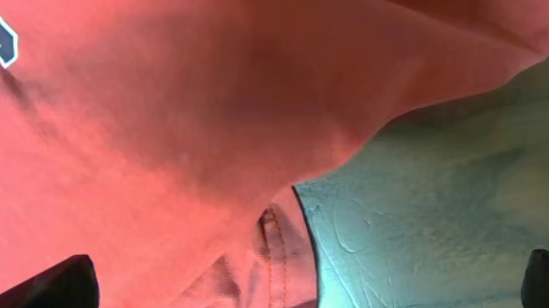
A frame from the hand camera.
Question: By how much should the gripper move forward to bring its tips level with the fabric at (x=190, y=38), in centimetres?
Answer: 9.5 centimetres

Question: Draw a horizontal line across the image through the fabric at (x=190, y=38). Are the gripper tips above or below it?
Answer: Below

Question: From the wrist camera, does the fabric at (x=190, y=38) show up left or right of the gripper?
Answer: Left

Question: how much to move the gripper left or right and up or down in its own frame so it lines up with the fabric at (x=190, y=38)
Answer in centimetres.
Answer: Left by 4.5 centimetres, up by 3.4 centimetres

